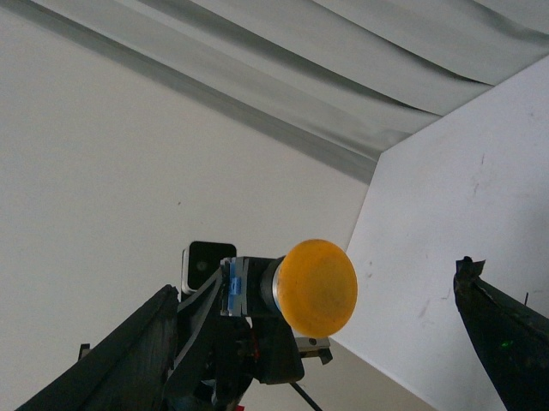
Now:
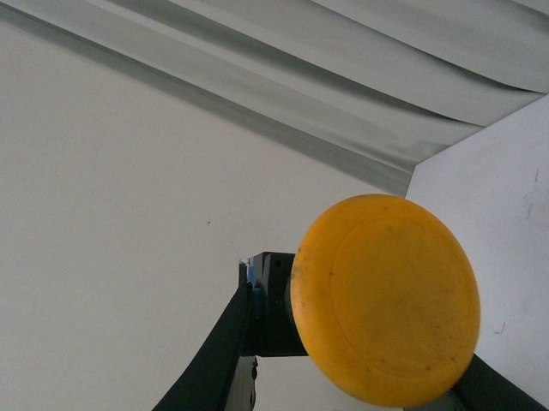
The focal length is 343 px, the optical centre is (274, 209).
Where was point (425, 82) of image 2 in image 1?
[391, 71]
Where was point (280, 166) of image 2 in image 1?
[253, 150]
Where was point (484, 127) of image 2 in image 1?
[442, 116]
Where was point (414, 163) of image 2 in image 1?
[380, 151]
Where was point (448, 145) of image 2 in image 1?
[410, 134]
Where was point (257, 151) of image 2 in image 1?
[232, 134]
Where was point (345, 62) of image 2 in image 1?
[317, 49]
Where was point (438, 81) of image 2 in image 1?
[402, 71]
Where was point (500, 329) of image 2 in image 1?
[448, 293]
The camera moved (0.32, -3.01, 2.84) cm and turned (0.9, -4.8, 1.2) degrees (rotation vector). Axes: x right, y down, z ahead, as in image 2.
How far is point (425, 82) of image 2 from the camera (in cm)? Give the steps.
In image 1: (391, 71)
Lens distortion: small
Corrected for the turn = (391, 71) rotated by (-0.9, 4.8, -1.2) degrees = (420, 70)
Shift in y = 70 − 82 = -12 px
Pixels from centre = 70 − 209 = -139 px
Depth = (focal length × move down − pixels from centre × move ahead) ÷ shift = (343 × (-3.01) − (-139) × 2.84) ÷ (-12) = (-1032.43 − (-394.76)) ÷ (-12) = -637.67 ÷ (-12) = 53.1 cm
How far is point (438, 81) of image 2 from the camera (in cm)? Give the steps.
In image 1: (402, 71)
Lens distortion: small
Corrected for the turn = (402, 71) rotated by (-0.9, 4.8, -1.2) degrees = (432, 69)
Shift in y = 69 − 81 = -12 px
Pixels from centre = 69 − 209 = -140 px
Depth = (focal length × move down − pixels from centre × move ahead) ÷ shift = (343 × (-3.01) − (-140) × 2.84) ÷ (-12) = (-1032.43 − (-397.6)) ÷ (-12) = -634.83 ÷ (-12) = 52.9 cm
